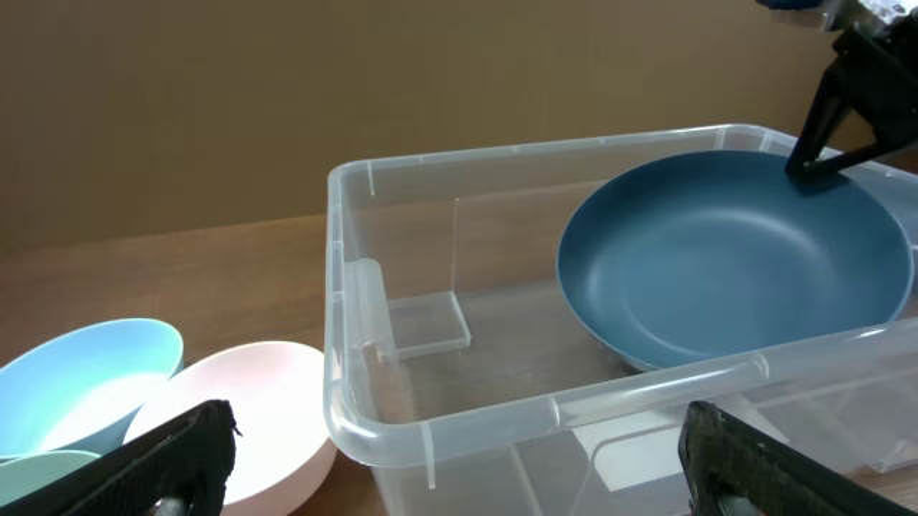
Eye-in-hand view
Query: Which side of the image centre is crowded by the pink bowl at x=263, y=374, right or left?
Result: left
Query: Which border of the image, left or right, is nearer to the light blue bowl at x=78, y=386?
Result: left
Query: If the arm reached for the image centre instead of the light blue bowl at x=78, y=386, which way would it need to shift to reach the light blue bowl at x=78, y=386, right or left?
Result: left
